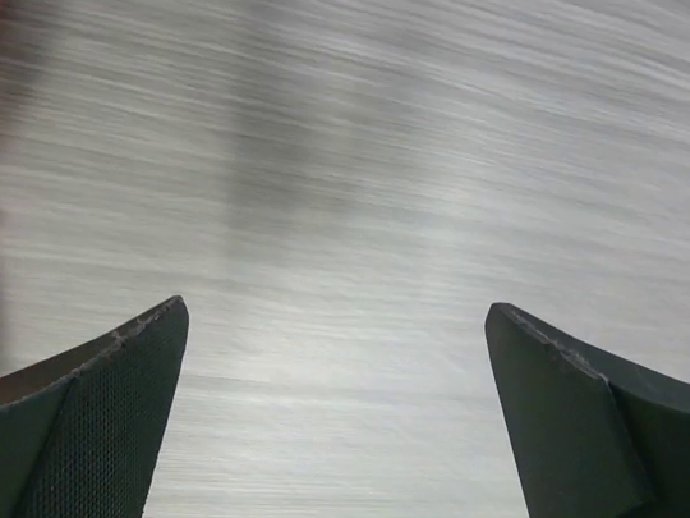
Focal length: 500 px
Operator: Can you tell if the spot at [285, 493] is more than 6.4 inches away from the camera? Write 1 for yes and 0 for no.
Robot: 1
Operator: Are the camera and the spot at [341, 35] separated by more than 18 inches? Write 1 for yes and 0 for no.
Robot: 0
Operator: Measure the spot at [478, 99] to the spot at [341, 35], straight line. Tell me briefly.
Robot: It comes to 2.4 inches.
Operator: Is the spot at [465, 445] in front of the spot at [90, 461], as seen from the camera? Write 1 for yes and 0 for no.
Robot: 0
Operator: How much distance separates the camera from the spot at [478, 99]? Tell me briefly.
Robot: Roughly 8.0 inches from the viewpoint.
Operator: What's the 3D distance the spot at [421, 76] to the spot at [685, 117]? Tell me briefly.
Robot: Roughly 5.1 inches.
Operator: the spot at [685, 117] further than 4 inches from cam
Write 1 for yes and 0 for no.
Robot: 1
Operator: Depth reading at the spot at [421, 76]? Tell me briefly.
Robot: The depth is 7.7 inches.
